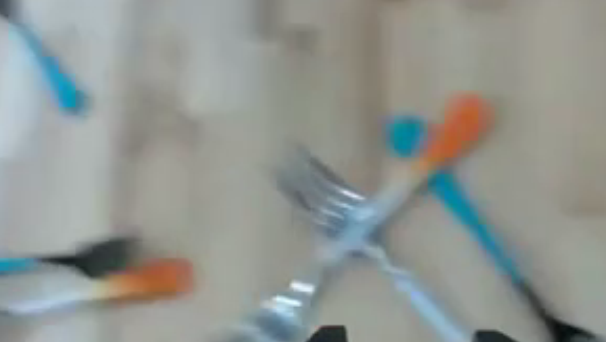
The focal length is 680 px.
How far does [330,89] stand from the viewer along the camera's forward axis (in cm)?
39.7

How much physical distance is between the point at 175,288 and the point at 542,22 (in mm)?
245

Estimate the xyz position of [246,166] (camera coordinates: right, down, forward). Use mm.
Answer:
(-32, -2, 399)

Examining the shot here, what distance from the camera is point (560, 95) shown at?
335mm

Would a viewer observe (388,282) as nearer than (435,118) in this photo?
Yes

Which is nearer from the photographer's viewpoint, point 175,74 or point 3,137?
point 175,74

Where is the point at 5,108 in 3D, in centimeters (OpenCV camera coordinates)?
(-21.5, -4.4, 51.5)

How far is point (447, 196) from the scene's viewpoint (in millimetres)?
335

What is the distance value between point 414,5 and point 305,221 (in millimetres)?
140

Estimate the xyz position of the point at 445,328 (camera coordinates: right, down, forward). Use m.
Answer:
(0.066, 0.073, 0.307)

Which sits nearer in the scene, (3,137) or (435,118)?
(435,118)

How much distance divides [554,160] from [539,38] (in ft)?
0.230

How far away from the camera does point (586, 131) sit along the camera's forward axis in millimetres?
321

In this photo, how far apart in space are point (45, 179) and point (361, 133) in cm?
22.5

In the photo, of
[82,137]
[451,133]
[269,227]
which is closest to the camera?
[451,133]

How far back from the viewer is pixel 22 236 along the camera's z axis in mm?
455

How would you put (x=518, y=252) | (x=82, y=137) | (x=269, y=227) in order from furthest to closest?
(x=82, y=137)
(x=269, y=227)
(x=518, y=252)

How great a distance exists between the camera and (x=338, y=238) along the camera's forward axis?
351 mm

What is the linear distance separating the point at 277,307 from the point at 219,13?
0.683 ft

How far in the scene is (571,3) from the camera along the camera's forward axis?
35.3cm

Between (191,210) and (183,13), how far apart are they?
0.148m

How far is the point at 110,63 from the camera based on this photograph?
48.6 centimetres

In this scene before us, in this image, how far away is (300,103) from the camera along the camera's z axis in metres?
0.402
